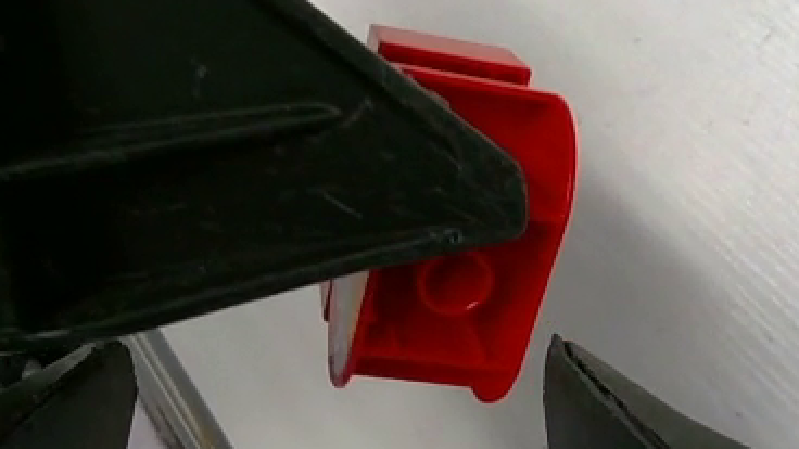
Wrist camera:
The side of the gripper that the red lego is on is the right.
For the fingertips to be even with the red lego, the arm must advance 8 mm.
